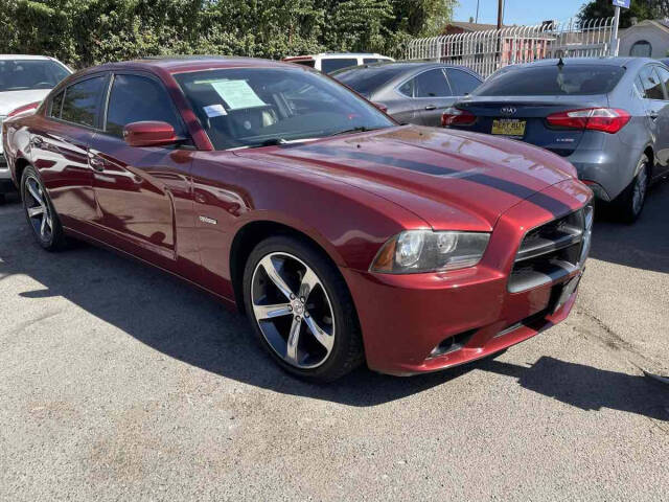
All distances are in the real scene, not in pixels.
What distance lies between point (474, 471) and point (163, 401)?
1471 millimetres

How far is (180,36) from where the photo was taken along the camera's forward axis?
17078 millimetres

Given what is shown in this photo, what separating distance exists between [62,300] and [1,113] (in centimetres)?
416

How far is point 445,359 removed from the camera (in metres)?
2.54

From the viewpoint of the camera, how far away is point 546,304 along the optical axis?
2754mm

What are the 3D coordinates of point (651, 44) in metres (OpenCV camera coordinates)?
(25.44, -16.56, 47.88)

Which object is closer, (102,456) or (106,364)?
(102,456)

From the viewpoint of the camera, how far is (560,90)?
17.1 feet

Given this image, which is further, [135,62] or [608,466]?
[135,62]

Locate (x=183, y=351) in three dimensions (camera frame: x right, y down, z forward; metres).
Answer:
(-0.84, 0.56, 3.34)

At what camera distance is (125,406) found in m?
2.83

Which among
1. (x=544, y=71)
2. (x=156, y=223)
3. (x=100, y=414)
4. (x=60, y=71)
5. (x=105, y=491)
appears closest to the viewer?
(x=105, y=491)

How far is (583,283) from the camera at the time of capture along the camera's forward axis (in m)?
4.11

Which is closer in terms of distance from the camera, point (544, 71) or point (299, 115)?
point (299, 115)

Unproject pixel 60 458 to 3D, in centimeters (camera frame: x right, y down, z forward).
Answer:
(-113, 86, 246)

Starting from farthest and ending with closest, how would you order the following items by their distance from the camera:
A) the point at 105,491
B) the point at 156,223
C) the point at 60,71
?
the point at 60,71 → the point at 156,223 → the point at 105,491

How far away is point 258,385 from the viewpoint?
9.71ft

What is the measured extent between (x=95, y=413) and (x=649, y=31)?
55.1m

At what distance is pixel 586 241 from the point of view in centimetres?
307

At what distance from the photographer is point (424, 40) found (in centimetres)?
1939

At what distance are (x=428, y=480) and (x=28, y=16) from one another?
1647cm

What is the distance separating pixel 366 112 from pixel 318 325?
189cm

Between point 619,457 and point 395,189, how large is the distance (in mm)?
1396
